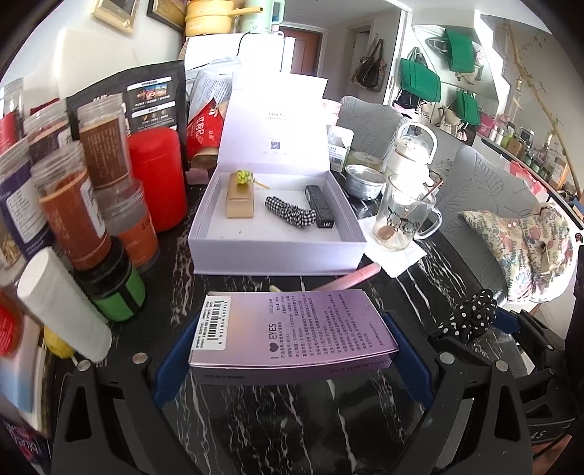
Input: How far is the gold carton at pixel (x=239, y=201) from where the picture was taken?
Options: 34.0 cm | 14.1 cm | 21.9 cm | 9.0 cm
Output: 34.0 cm
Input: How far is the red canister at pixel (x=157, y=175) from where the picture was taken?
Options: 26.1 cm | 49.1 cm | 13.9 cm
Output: 26.1 cm
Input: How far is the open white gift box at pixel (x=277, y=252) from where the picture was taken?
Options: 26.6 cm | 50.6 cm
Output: 26.6 cm
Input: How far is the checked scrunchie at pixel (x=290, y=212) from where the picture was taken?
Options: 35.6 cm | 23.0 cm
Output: 35.6 cm
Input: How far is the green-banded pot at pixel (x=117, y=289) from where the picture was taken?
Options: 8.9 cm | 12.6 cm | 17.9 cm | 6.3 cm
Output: 17.9 cm
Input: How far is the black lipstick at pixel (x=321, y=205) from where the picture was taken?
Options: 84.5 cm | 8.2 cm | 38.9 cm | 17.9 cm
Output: 38.9 cm
